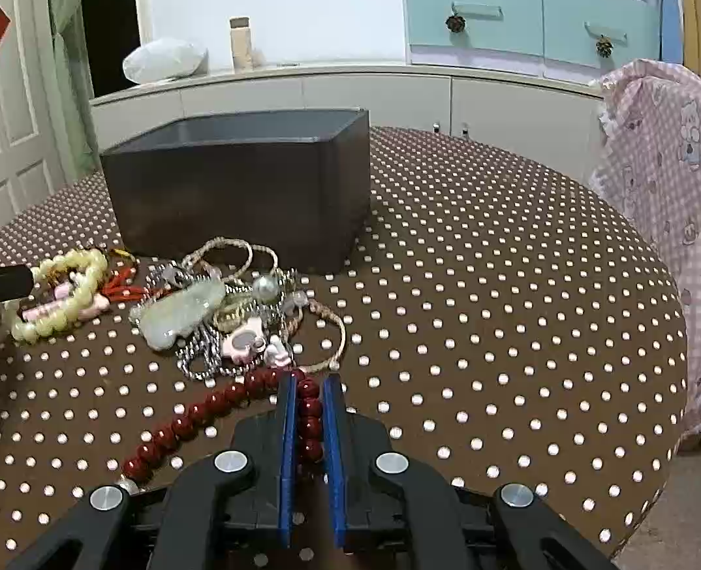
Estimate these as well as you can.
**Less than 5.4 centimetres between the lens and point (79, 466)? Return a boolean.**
false

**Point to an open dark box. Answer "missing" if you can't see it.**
(243, 187)

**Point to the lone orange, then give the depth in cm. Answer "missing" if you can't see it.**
missing

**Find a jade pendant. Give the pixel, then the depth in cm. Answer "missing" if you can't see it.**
(185, 311), 16.1 centimetres

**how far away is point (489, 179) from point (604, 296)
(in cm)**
17.4 centimetres

